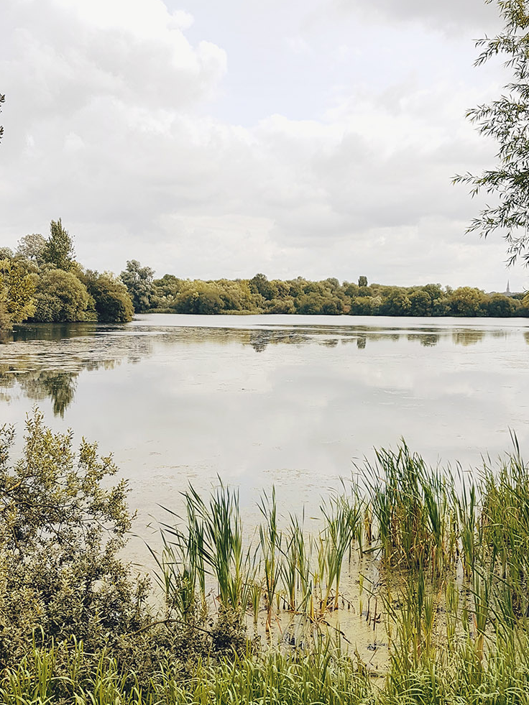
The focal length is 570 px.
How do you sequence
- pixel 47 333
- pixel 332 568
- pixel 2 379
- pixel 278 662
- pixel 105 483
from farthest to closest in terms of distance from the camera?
1. pixel 47 333
2. pixel 2 379
3. pixel 105 483
4. pixel 332 568
5. pixel 278 662

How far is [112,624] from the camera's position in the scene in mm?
3192

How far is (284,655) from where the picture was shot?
3.81m

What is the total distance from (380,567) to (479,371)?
16.3m

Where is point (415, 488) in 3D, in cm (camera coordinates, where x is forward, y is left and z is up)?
(550, -146, -131)

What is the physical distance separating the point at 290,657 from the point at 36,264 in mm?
61385

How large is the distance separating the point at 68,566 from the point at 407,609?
2261 millimetres

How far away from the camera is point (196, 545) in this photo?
172 inches

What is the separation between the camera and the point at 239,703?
103 inches

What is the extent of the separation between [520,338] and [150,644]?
1598 inches

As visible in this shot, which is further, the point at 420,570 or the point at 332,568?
the point at 332,568

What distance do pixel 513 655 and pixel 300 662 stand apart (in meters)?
1.12

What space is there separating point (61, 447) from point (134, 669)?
1.60 m

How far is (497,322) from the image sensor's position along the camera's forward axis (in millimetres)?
64578

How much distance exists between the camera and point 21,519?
150 inches

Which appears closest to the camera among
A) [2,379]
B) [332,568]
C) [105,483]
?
[332,568]

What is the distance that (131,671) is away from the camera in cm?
287

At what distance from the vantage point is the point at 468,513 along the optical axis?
20.9ft

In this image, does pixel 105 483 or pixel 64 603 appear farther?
pixel 105 483

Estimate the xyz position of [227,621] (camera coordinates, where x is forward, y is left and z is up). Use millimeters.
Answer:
(3460, 216, -1605)

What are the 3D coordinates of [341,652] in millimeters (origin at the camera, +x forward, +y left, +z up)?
(3738, -507, -1948)

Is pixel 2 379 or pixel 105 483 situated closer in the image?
pixel 105 483

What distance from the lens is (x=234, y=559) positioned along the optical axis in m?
4.77
